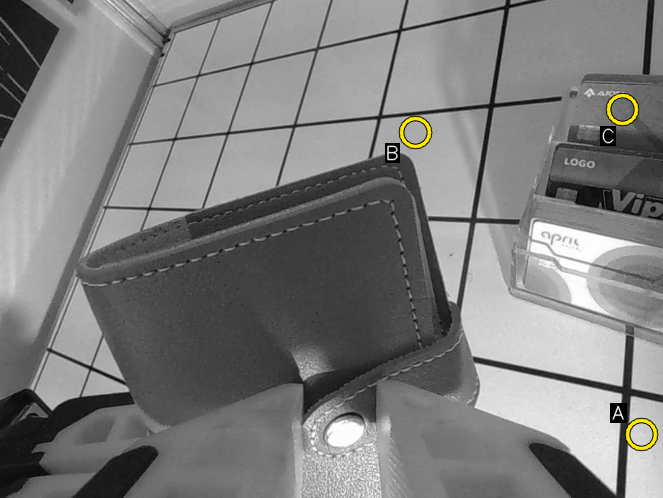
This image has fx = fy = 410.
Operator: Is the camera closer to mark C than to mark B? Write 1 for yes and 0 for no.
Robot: 1
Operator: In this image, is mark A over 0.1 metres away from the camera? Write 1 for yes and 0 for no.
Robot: 1
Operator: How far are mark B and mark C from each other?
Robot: Around 0.163 metres, point to point.
